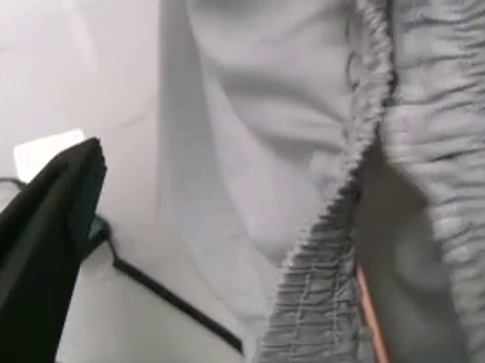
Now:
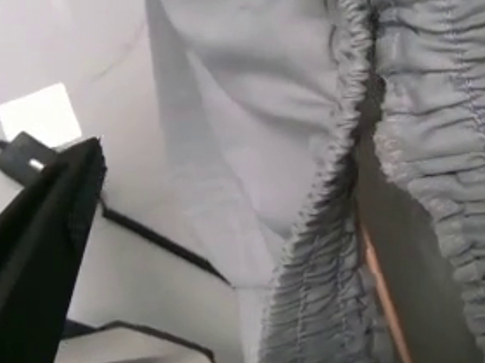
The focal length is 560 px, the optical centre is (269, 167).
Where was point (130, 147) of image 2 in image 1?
[143, 203]
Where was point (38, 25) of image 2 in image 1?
[71, 73]
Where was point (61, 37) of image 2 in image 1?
[91, 86]
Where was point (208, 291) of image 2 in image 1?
[210, 351]
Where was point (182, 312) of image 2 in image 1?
out of view
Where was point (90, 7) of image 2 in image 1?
[123, 61]
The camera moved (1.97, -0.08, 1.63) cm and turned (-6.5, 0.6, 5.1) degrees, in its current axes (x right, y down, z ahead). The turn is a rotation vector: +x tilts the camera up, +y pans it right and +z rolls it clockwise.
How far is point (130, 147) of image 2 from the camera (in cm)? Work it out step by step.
In image 1: (143, 203)
Lens distortion: small
Corrected for the turn = (143, 203) rotated by (6.5, -0.6, -5.1) degrees = (138, 151)
Parallax in x = 138 - 130 = 8 px, too small to triangulate
Depth: about 121.6 cm
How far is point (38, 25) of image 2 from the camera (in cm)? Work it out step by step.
In image 1: (71, 73)
Lens distortion: small
Corrected for the turn = (71, 73) rotated by (6.5, -0.6, -5.1) degrees = (49, 25)
Parallax in x = 49 - 38 = 11 px
Pixels from centre = 49 - 269 = -220 px
Depth = (focal length * move right - pixels from centre * move ahead) / parallax = (560 * 1.97 - (-220) * 1.63) / 11 = (1103.2 - (-358.6)) / 11 = 1461.8 / 11 = 132.9 cm
